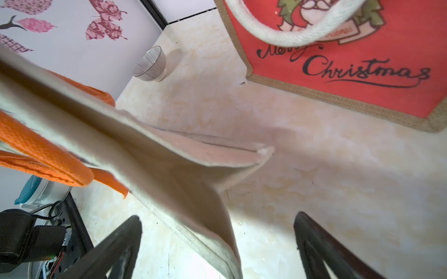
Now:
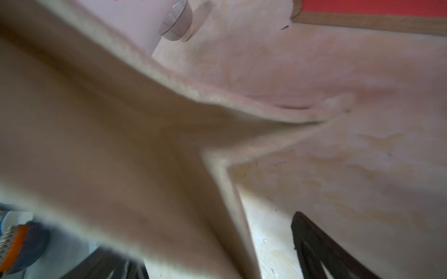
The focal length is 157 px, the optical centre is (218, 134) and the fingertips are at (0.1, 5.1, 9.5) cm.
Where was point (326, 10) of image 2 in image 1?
[268, 76]
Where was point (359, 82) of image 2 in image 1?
[292, 130]
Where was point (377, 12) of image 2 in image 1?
[298, 84]
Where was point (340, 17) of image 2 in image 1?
[277, 83]
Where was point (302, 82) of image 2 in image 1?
[256, 128]
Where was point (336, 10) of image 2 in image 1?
[275, 78]
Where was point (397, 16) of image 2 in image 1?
[309, 88]
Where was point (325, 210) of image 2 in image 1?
[279, 227]
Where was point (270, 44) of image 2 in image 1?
[232, 95]
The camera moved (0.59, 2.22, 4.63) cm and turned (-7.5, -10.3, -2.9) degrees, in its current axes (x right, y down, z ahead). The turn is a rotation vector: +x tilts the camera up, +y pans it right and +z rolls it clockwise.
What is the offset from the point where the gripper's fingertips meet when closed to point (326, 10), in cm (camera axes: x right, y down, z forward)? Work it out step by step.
In image 1: (268, 76)
Lens distortion: small
Without the rotation = (268, 76) rotated by (7.5, 10.3, 2.9) degrees = (310, 49)
Shift in y = 49 - 10 = 39 px
Pixels from centre = 49 - 134 = -85 px
Depth = (focal length * move down - pixels from centre * move ahead) / shift = (157 * 2.22 - (-85) * 4.63) / 39 = (348.54 - (-393.55)) / 39 = 742.09 / 39 = 19.0 cm
Right of the camera: about 13.1 cm
Down from the camera: about -14.0 cm
Offset = (right, down, depth) - fingertips = (13.1, -14.0, 19.0) - (0.1, 5.1, 9.5) = (13.0, -19.1, 9.5) cm
Between the fingers? no
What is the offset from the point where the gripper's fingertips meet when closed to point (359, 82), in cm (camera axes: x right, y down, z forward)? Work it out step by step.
In image 1: (292, 130)
Lens distortion: small, but non-square pixels can throw off triangulation
Depth by eye: about 15.9 cm
Right of the camera: about 14.4 cm
Down from the camera: about -4.9 cm
Offset = (right, down, depth) - fingertips = (14.4, -4.9, 15.9) - (0.1, 5.1, 9.5) = (14.3, -10.0, 6.4) cm
Between the fingers? no
